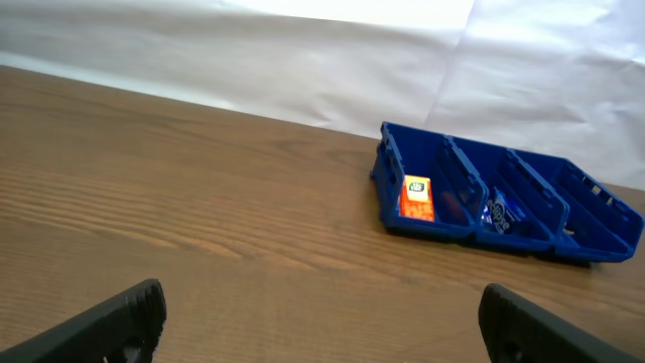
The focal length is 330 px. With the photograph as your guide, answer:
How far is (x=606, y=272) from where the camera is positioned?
41.2cm

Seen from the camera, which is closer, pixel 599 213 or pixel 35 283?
pixel 35 283

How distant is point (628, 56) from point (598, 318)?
1.449ft

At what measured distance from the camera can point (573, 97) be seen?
559 millimetres

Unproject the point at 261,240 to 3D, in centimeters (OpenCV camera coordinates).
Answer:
(-5.7, 6.1, 34.5)

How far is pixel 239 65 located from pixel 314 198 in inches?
11.18

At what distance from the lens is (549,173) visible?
0.49m

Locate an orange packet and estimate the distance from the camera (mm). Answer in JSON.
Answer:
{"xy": [415, 197], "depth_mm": 389}

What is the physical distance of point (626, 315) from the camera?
1.162 feet

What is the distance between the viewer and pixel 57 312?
0.792 feet

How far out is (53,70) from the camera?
0.58 m

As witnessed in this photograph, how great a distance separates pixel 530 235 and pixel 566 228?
0.344ft

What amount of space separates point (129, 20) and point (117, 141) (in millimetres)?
224

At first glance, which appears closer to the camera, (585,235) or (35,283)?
(35,283)

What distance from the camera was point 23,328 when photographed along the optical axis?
22.8cm

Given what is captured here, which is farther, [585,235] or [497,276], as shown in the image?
[585,235]

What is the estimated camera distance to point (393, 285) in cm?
32.6

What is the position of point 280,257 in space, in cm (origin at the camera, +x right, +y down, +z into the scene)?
(-3.5, 7.6, 32.9)
